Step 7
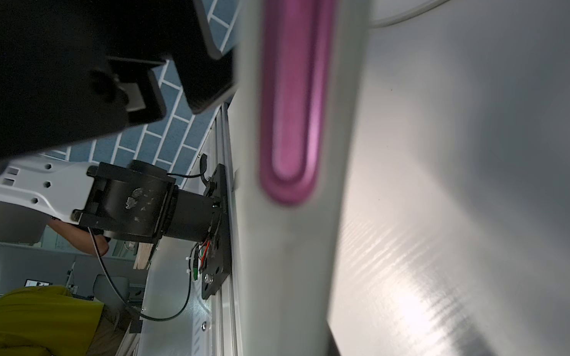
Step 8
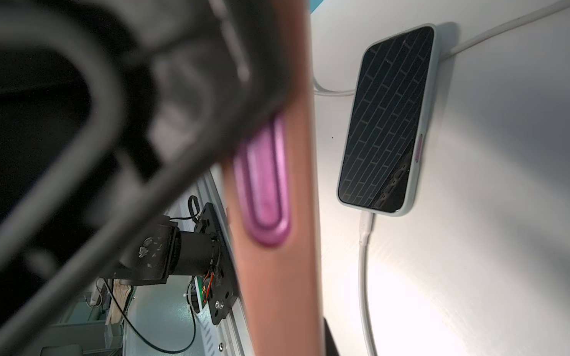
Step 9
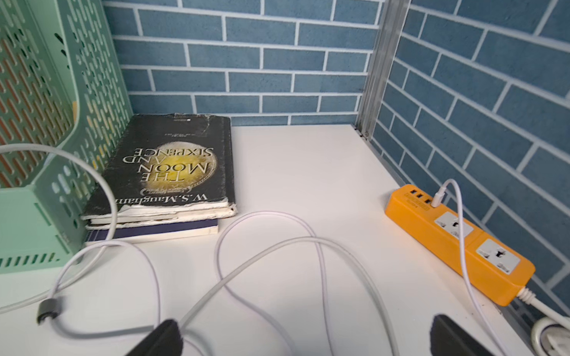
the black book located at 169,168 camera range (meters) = 0.344
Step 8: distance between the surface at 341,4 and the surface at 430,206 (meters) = 0.273
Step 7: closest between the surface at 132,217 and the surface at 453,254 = surface at 453,254
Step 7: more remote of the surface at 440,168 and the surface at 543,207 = surface at 440,168
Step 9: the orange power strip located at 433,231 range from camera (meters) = 0.301
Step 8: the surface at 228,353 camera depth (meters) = 0.341
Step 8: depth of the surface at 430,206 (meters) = 0.186
